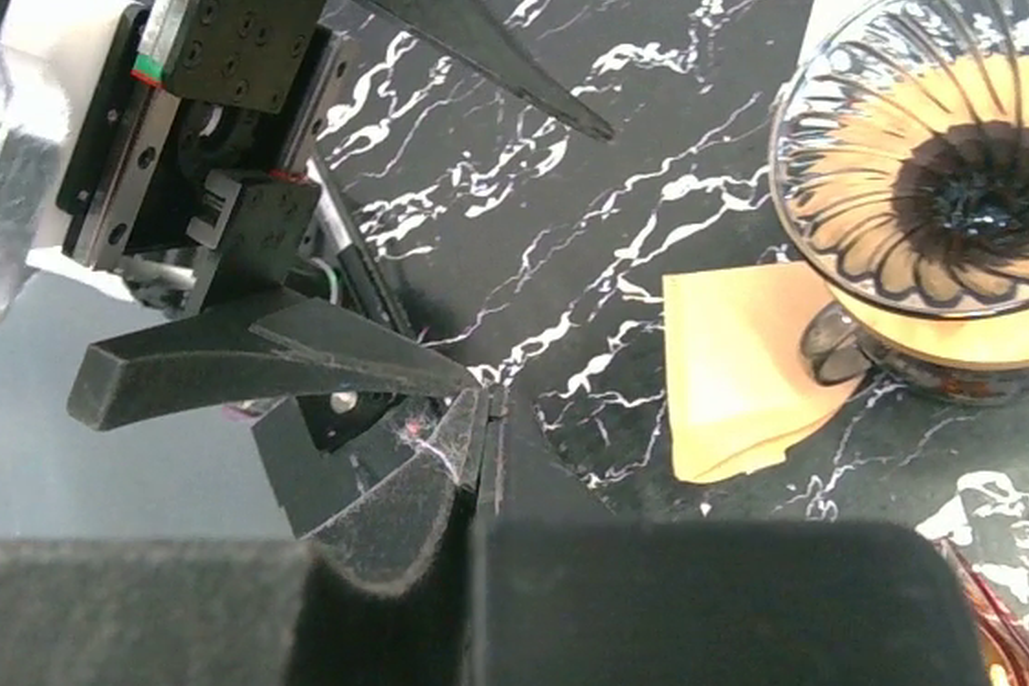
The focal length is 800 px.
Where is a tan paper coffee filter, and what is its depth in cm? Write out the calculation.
Position in the image: (749, 400)
Opposite edges: (750, 268), (769, 465)
Size in the image = √((769 − 750)² + (465 − 268)²) = 198 px
True size ≈ 10.3 cm
Distance from the camera = focal length × true size / size in the image = 800 × 10.3 / 198 = 41.6 cm
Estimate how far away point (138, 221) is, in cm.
20.1
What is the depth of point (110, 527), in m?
0.57
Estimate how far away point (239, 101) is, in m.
0.19
